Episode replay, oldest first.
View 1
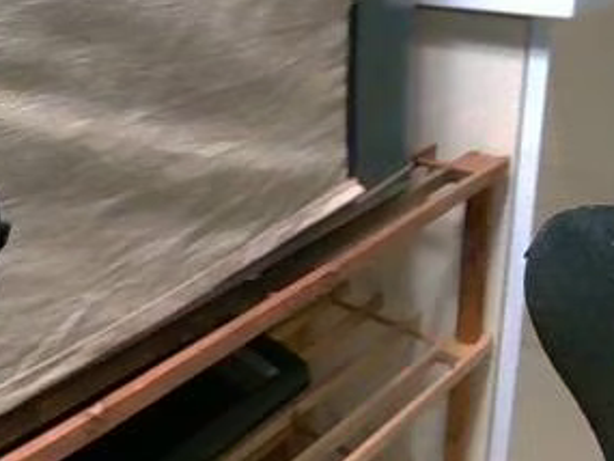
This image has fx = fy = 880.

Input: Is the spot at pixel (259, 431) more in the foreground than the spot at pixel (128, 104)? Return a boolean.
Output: False
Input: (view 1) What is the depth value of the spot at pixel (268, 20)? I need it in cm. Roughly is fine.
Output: 49 centimeters, roughly.
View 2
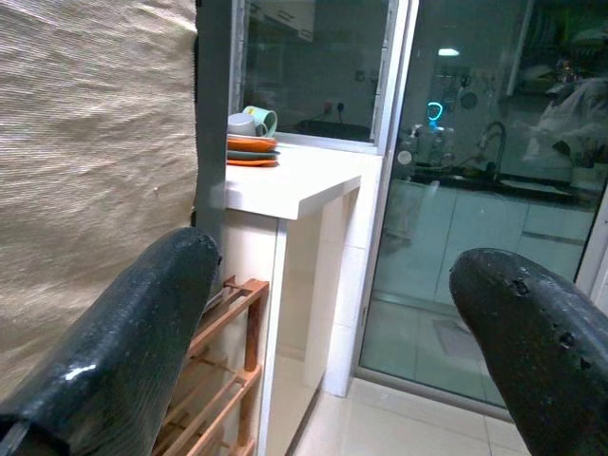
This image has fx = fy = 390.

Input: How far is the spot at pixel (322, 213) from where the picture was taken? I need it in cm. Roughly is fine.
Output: About 85 centimeters.
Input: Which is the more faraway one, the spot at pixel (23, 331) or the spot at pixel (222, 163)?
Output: That would be the spot at pixel (222, 163).
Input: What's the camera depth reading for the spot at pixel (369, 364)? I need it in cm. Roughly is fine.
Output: Approximately 131 centimeters.
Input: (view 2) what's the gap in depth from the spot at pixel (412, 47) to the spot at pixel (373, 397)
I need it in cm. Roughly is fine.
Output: Roughly 20 centimeters.
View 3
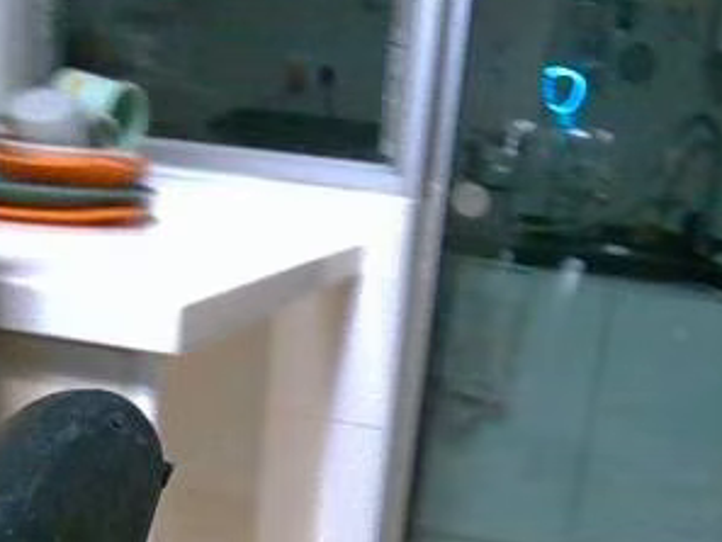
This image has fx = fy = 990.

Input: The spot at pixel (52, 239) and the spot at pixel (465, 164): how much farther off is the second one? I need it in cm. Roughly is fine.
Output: Estimated 28 centimeters.
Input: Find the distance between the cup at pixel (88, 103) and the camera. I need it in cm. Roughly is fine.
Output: Maybe 97 centimeters.
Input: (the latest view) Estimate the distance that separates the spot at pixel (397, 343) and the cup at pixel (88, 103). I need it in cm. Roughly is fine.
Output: Best guess: 42 centimeters.
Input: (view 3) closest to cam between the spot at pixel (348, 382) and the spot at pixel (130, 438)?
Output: I'd say the spot at pixel (130, 438).
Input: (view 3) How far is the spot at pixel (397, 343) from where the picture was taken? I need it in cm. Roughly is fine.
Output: About 112 centimeters.
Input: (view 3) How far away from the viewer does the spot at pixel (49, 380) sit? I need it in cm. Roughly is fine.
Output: Depth: 68 centimeters.
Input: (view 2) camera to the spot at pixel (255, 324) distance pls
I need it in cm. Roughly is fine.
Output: That's 69 centimeters.
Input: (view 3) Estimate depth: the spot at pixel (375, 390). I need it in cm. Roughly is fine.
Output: Its depth is about 112 centimeters.
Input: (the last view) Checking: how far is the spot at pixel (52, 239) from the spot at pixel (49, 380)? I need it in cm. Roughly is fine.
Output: They're about 25 centimeters apart.
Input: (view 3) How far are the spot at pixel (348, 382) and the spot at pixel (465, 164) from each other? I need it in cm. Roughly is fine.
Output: About 29 centimeters apart.
